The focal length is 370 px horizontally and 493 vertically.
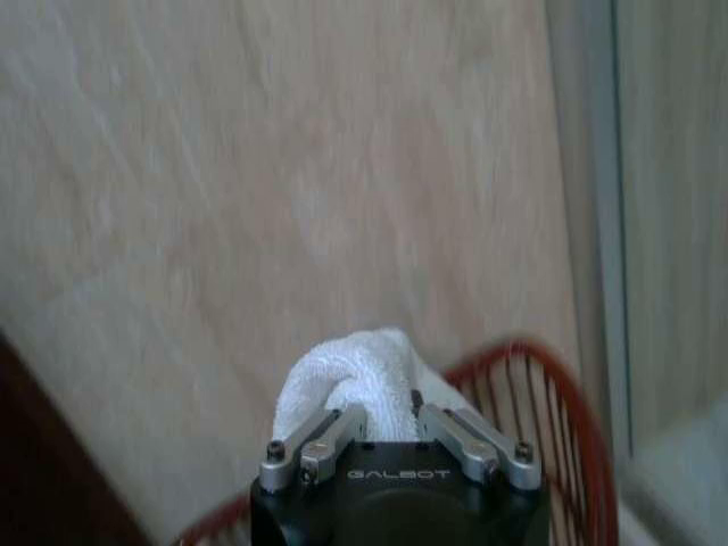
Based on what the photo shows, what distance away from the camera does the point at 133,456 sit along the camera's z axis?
1.058 ft

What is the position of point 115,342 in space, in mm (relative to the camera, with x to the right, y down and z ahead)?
(-203, 39, 295)

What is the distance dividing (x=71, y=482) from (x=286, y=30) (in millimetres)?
322

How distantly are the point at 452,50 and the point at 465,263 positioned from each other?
136 mm

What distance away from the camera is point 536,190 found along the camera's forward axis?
0.337m

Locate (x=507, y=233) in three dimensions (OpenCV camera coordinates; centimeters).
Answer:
(12.9, -3.0, 34.2)

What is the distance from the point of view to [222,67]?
0.262 m

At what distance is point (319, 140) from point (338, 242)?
6.4cm

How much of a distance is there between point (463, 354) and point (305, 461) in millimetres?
269

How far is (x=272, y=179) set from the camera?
0.946 ft

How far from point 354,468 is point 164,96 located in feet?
0.787

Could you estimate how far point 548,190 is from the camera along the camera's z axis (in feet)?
1.115

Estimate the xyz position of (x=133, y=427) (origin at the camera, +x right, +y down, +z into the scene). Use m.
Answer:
(-0.202, 0.096, 0.316)

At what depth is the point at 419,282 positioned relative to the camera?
0.337 m

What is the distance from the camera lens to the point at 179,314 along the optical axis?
0.300 m

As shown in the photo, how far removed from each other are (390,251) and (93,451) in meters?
0.286

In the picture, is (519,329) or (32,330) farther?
(519,329)

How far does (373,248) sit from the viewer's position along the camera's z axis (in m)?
0.320

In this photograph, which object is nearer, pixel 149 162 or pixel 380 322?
pixel 149 162

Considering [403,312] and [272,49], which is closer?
[272,49]

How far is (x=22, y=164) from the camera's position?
25.2cm
